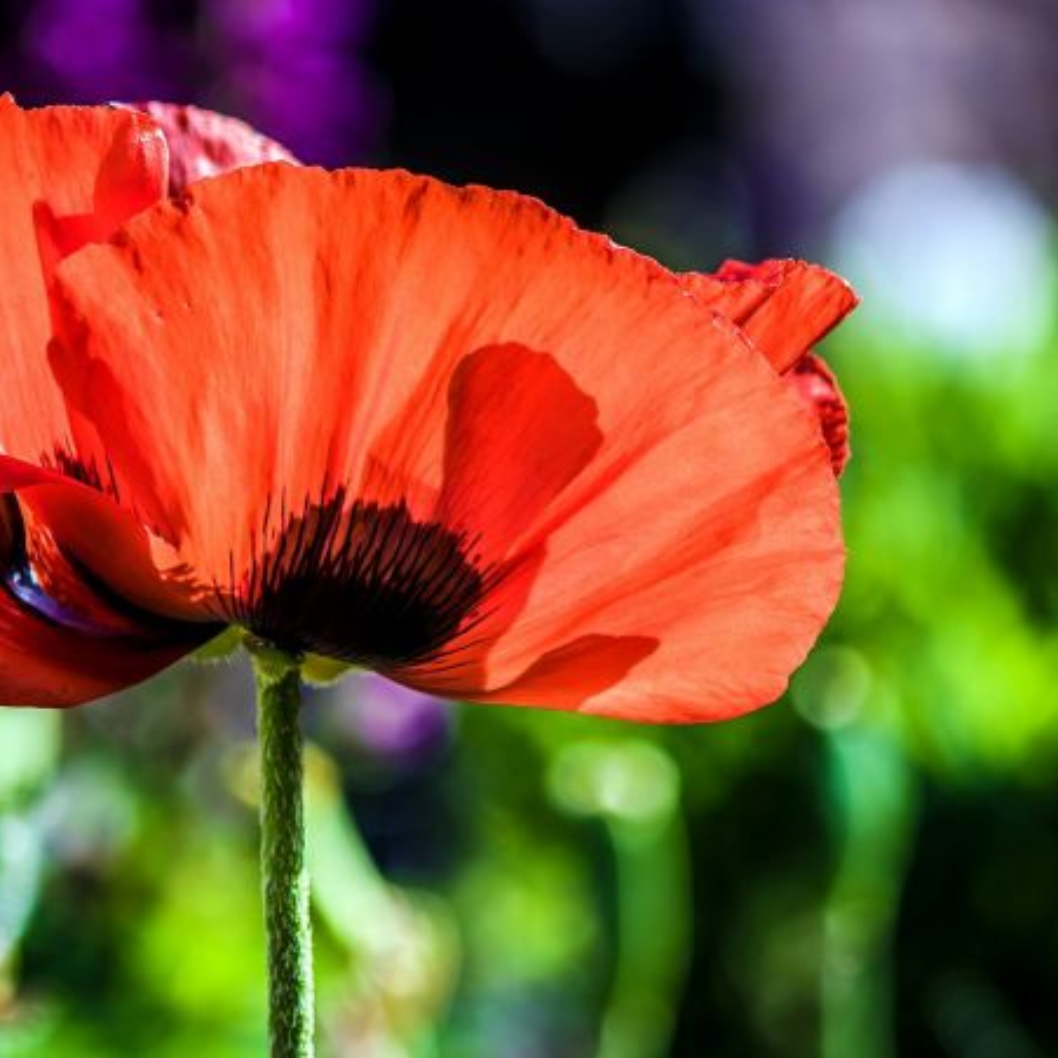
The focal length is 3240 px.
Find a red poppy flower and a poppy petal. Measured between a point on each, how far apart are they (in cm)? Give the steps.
Red poppy flower: pixel (270, 418), depth: about 34.5 cm
Poppy petal: pixel (418, 371), depth: about 34.6 cm
Difference in the image plane: about 1.6 cm
Depth difference = 34.6 - 34.5 = 0.1 cm
Distance = sqrt(difference in the image plane^2 + depth difference^2) = sqrt(1.6^2 + 0.1^2) = 1.6 cm
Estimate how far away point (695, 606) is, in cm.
35.1
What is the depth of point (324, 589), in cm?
35.8
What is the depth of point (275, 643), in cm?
35.4
